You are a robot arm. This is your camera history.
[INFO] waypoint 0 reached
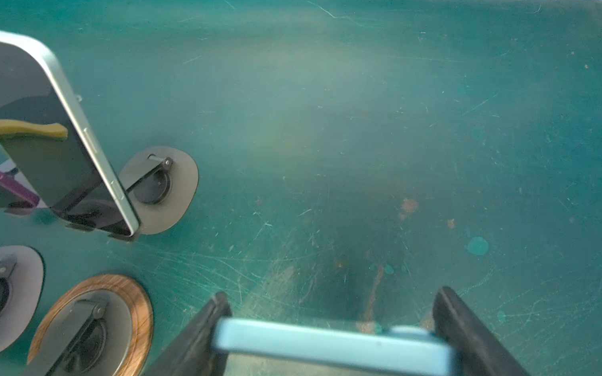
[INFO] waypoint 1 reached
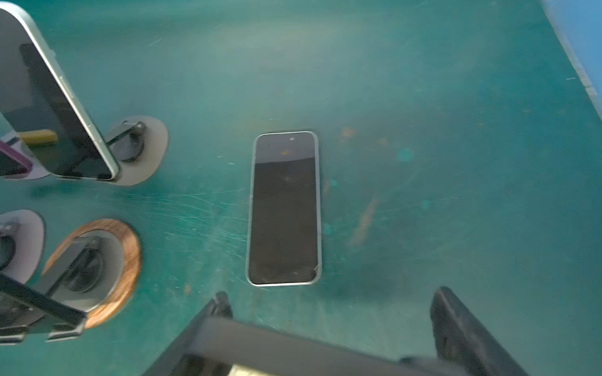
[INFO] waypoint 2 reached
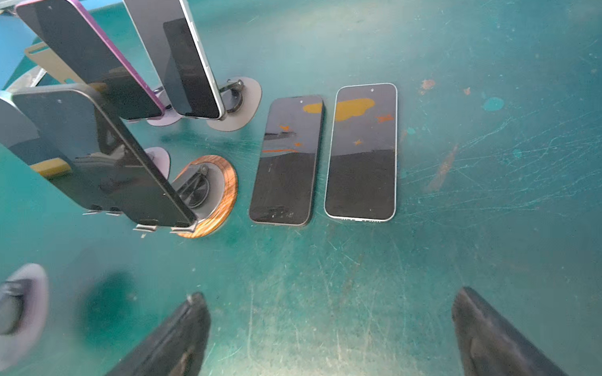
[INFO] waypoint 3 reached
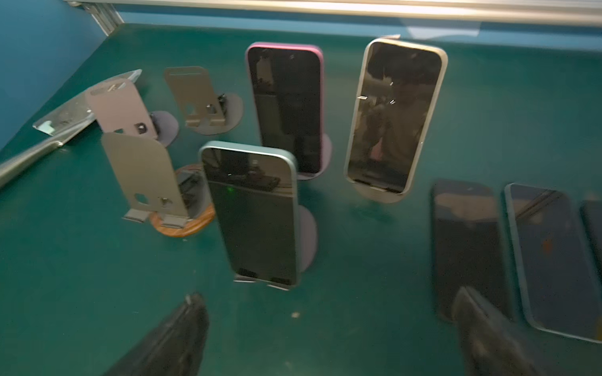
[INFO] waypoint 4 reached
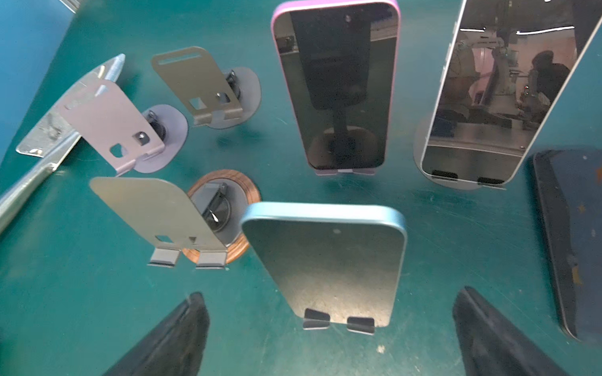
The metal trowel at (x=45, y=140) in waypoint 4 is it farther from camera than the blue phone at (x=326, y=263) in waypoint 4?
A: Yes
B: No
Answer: A: Yes
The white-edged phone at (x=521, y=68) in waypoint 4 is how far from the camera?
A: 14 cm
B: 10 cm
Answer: A: 14 cm
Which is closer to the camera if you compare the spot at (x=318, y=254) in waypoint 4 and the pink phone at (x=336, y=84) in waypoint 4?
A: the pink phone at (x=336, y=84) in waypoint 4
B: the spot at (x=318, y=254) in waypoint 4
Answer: B: the spot at (x=318, y=254) in waypoint 4
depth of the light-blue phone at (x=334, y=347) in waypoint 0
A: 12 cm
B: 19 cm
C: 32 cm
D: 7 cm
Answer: D: 7 cm
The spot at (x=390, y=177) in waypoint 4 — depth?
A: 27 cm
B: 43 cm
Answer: A: 27 cm
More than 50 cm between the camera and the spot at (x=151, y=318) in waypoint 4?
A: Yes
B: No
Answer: B: No
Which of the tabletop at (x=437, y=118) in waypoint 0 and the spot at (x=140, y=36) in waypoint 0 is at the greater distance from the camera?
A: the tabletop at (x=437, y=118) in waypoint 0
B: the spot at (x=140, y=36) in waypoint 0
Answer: B: the spot at (x=140, y=36) in waypoint 0
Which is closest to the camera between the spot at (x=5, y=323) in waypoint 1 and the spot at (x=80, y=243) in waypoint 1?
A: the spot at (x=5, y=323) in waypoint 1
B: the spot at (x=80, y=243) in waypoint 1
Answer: A: the spot at (x=5, y=323) in waypoint 1
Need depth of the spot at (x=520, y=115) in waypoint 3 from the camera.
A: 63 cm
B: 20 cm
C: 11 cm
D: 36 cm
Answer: D: 36 cm
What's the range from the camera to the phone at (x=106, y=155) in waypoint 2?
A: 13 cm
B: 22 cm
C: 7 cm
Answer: B: 22 cm
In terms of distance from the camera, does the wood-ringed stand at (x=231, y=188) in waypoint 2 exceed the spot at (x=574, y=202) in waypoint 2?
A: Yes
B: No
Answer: A: Yes
